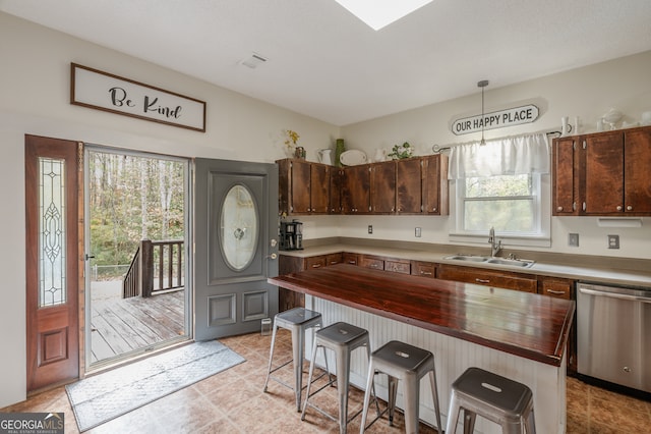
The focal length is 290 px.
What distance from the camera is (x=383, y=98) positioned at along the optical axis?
3990 mm

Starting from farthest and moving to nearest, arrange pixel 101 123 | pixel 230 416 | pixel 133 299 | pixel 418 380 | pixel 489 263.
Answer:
pixel 133 299
pixel 489 263
pixel 101 123
pixel 230 416
pixel 418 380

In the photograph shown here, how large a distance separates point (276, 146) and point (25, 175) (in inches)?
105

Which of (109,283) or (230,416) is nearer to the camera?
(230,416)

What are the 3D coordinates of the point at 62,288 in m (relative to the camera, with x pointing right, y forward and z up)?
(-2.26, 2.53, -0.62)

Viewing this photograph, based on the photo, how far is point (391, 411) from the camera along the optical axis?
2.07 meters

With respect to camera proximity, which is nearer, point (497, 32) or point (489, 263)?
point (497, 32)

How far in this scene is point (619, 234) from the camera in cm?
294

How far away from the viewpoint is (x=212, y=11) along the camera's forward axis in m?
2.27

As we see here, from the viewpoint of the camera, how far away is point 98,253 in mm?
5863

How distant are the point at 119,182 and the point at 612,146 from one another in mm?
7599

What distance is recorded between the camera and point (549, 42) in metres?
2.63

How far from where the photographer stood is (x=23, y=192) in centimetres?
231

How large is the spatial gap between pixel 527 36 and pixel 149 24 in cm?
320

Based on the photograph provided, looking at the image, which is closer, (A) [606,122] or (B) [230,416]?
(B) [230,416]

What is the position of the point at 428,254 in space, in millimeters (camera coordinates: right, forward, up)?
(1389, 3965, -500)

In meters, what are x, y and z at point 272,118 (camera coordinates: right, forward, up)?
(-0.77, 4.24, 1.41)

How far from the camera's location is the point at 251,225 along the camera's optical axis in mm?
3766

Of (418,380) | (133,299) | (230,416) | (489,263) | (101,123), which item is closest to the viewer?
(418,380)

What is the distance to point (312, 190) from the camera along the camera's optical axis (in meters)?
4.51

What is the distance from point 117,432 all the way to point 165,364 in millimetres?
903

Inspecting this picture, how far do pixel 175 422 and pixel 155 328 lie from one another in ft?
6.96

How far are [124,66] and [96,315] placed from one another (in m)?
3.58
